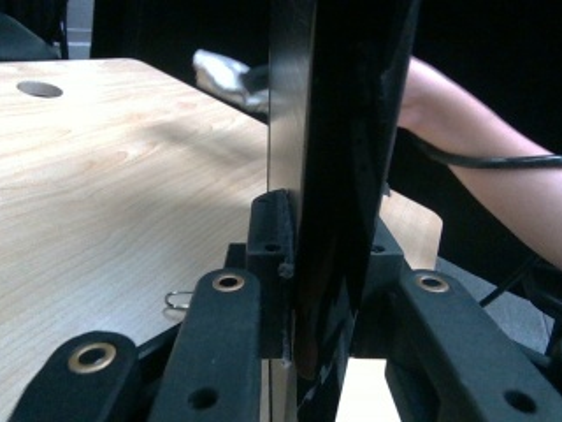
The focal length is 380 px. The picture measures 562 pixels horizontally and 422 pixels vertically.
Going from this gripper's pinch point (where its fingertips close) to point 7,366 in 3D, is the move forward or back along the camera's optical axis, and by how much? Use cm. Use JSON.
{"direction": "forward", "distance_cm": 8.3}

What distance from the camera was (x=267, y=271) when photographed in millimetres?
81

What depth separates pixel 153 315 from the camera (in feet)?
0.835

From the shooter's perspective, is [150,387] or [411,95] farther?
[411,95]

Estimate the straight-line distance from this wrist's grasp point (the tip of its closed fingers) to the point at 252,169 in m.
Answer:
0.374

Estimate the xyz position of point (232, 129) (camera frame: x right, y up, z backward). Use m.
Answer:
(-0.072, 0.121, -0.566)

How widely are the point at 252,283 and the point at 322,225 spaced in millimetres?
20

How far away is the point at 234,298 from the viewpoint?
0.070m

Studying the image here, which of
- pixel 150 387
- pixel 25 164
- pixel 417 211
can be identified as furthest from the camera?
pixel 417 211

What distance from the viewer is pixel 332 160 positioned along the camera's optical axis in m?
0.059

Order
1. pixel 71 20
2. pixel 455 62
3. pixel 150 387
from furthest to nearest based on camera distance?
1. pixel 71 20
2. pixel 455 62
3. pixel 150 387

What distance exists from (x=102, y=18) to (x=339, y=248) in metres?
1.590

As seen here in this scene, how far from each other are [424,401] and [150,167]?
0.382 metres

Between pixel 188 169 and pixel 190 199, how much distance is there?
61 millimetres

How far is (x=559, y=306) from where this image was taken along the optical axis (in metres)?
0.356

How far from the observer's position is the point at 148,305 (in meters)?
0.260

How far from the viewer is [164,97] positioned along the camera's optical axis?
578 mm

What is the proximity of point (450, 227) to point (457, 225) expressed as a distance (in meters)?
0.023

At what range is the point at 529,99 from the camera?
102.9 cm

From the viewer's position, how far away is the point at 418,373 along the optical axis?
70 mm

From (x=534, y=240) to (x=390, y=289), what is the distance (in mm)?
375

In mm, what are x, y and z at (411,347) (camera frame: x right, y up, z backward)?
(24, -25, -70)

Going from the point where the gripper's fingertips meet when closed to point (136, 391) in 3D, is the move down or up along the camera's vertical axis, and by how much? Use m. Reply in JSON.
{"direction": "down", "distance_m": 0.020}

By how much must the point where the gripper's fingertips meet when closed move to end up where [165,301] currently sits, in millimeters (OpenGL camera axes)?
(-88, -56, -153)

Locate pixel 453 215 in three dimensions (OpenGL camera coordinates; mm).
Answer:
(569, -15, -1267)

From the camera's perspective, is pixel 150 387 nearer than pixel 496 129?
Yes

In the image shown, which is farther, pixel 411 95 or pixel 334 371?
pixel 411 95
